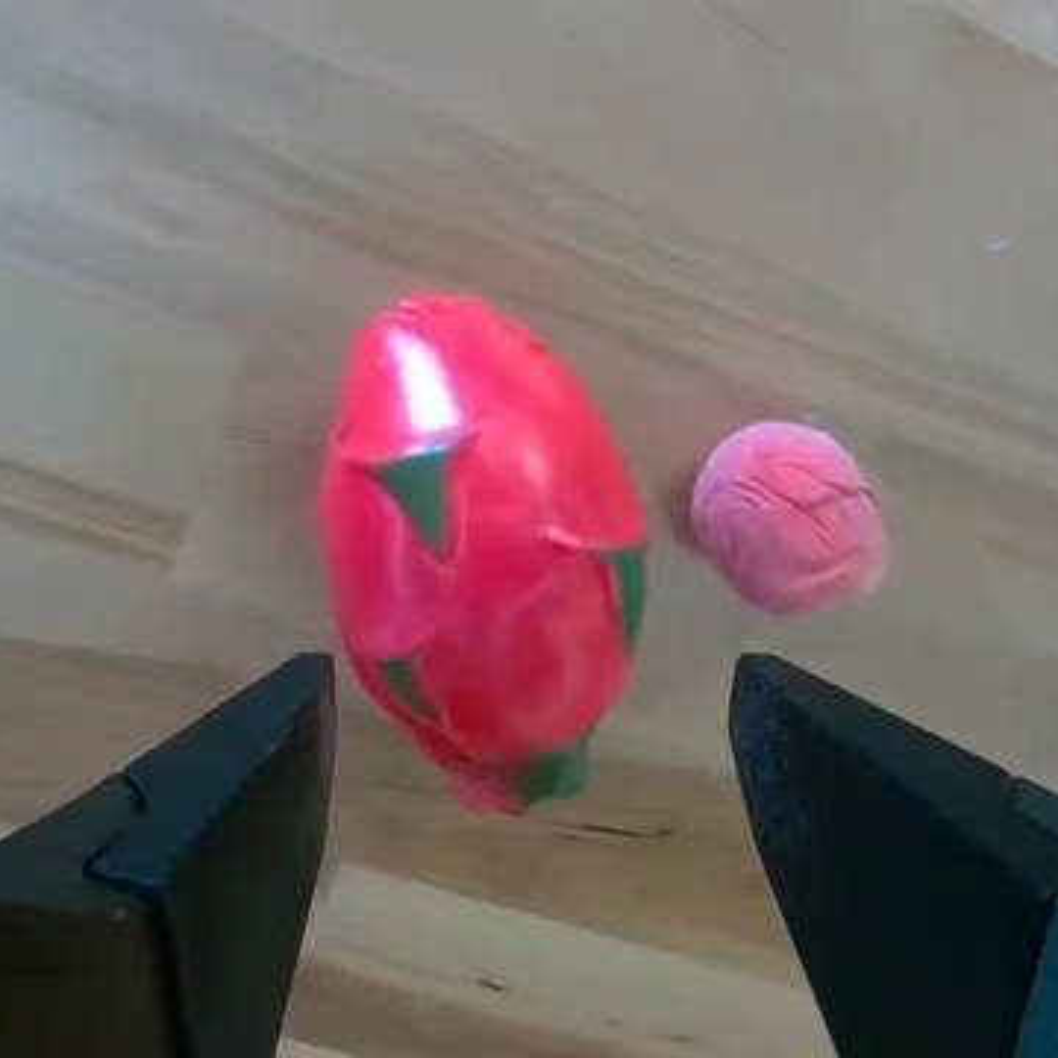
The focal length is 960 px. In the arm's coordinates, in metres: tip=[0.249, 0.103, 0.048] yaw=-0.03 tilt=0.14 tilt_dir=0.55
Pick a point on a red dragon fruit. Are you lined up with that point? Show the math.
Red dragon fruit: at (483, 551)
Going straight down, the gripper lands at: (531, 655)
Gap right in the image ≈ -0.005 m
Gap up in the image ≈ 0.014 m
Image right, in the arm's axes = (cos(yaw), sin(yaw)) = (cos(-0.03), sin(-0.03)) = (1.000, -0.030)
Image up, in the arm's axes = (-sin(yaw), cos(yaw)) = (0.030, 1.000)
Move = gap right * image right + gap up * image up = -0.005 * (1.000, -0.030) + 0.014 * (0.030, 1.000) = (-0.005, 0.014) m
Goal = tip + move = (0.249, 0.103) + (-0.005, 0.014) = (0.244, 0.117) m
Length of the move = sqrt((-0.005)^2 + 0.014^2) = 0.015 m
Lined up (within 0.02 m)? 0.015 < 0.02, so yes
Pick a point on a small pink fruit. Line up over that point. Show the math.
Small pink fruit: at (786, 515)
Going straight down, the gripper lands at: (531, 655)
Gap right in the image ≈ 0.045 m
Gap up in the image ≈ 0.011 m
Image right, in the arm's axes = (cos(yaw), sin(yaw)) = (cos(-0.03), sin(-0.03)) = (1.000, -0.030)
Image up, in the arm's axes = (-sin(yaw), cos(yaw)) = (0.030, 1.000)
Move = gap right * image right + gap up * image up = 0.045 * (1.000, -0.030) + 0.011 * (0.030, 1.000) = (0.045, 0.010) m
Goal = tip + move = (0.249, 0.103) + (0.045, 0.010) = (0.294, 0.113) m
Length of the move = sqrt(0.045^2 + 0.010^2) = 0.046 m
Lined up to begin with (within 0.02 m)? 0.046 >= 0.02, so no
